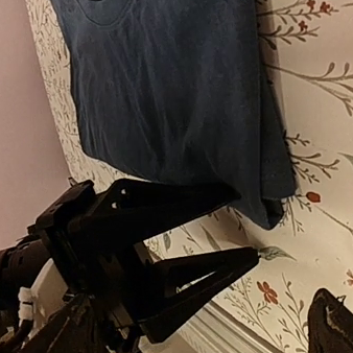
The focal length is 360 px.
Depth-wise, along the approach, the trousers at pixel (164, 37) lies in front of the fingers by 120 millimeters.
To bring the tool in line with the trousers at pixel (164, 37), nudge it left.
